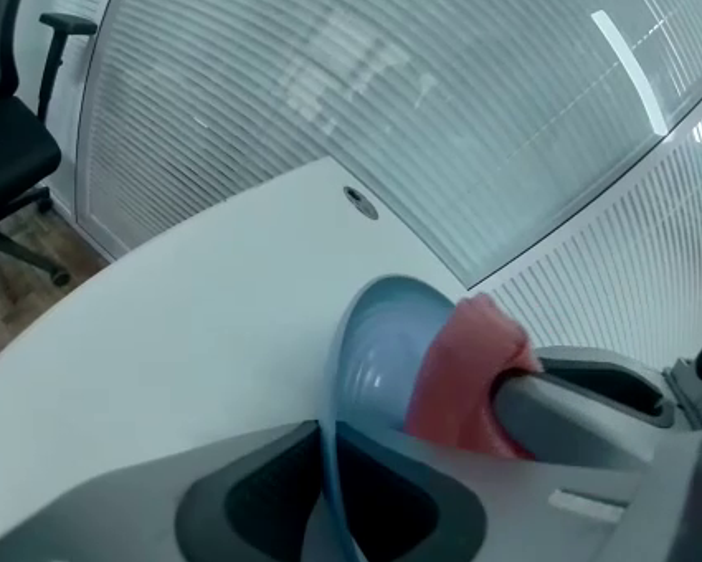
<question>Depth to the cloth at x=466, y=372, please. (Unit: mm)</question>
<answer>The cloth at x=466, y=372 sits about 98 millimetres away.</answer>
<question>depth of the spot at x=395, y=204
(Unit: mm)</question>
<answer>About 480 millimetres.</answer>
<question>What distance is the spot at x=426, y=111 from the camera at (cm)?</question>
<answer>It's about 38.2 centimetres away.</answer>
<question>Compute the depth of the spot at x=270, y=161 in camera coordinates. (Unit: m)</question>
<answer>Depth: 0.472 metres.</answer>
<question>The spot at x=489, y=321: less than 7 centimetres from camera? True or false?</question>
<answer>false</answer>
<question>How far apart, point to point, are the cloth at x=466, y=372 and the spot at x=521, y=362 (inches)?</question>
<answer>Close to 0.9 inches.</answer>
